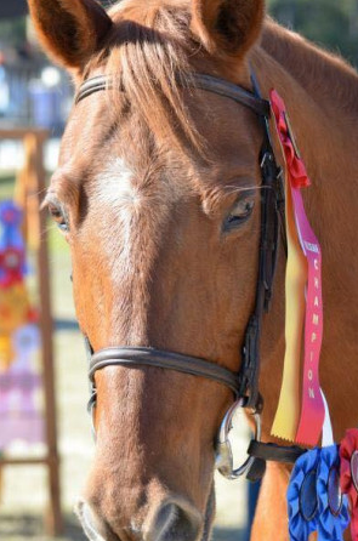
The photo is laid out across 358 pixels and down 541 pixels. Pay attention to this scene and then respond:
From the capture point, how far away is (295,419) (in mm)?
4170

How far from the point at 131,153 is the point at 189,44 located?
349 mm

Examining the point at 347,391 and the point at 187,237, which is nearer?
the point at 187,237

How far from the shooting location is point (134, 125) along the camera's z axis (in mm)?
3751

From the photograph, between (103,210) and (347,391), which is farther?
(347,391)

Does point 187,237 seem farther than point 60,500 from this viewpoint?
No

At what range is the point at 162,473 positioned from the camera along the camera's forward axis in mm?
3469

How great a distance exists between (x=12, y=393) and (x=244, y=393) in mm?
8419

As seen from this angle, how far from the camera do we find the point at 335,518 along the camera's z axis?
425cm

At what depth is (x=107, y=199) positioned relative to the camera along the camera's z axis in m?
3.65

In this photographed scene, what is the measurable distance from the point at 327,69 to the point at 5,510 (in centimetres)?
878

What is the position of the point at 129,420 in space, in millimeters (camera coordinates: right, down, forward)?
(-78, 234, 3502)

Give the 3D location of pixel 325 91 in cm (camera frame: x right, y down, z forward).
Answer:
(30, -36, 454)

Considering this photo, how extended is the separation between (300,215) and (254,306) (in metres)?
0.28

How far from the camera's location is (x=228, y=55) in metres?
3.95

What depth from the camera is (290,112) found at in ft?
13.8

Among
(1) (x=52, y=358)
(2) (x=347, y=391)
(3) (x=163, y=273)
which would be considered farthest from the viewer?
(1) (x=52, y=358)

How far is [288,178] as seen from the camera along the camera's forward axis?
4007 millimetres

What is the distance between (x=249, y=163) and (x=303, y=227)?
27cm

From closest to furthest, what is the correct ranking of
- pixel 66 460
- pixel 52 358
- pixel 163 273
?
pixel 163 273
pixel 52 358
pixel 66 460

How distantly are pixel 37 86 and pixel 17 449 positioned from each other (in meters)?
37.2

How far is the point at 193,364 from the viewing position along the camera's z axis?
3585 mm

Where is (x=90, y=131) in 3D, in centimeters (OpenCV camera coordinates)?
(-15, -24, 382)
